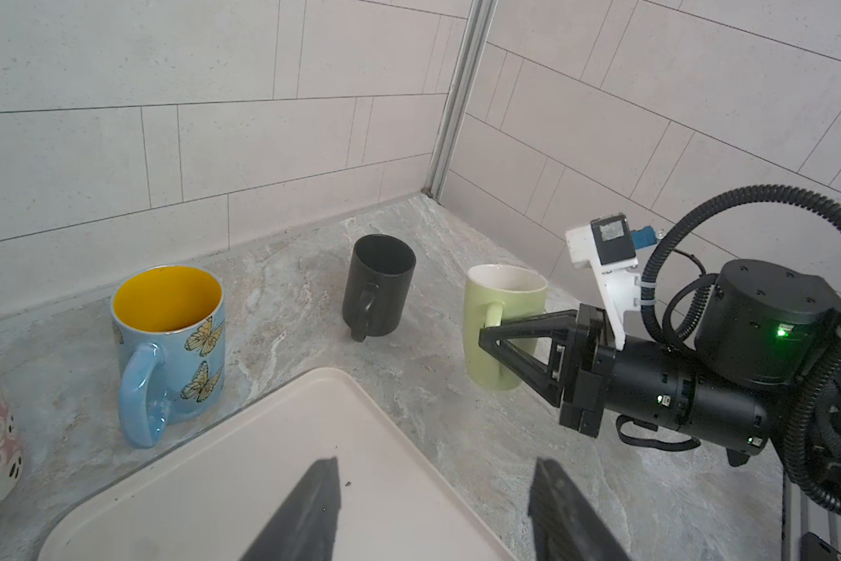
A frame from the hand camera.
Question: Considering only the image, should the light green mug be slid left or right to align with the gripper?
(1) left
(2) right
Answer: 1

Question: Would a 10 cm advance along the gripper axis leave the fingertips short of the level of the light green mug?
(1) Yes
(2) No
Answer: 1

